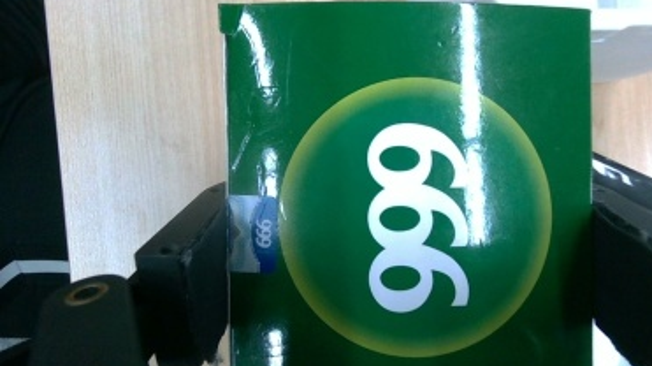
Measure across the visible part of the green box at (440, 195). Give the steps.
Physical size ≈ 7.5 cm
Edges: (229, 197), (589, 194)
Size in the image = √((589 − 229)² + (197 − 194)²) = 360 px
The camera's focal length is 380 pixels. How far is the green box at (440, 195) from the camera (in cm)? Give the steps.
Distance = focal length × physical size / size in the image = 380 × 7.5 / 360 = 7.9 cm
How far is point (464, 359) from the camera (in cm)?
8.0
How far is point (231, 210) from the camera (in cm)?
7.8
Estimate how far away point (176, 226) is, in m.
0.071
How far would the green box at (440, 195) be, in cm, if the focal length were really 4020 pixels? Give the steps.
Distance = focal length × physical size / size in the image = 4020 × 7.5 / 360 = 83.8 cm
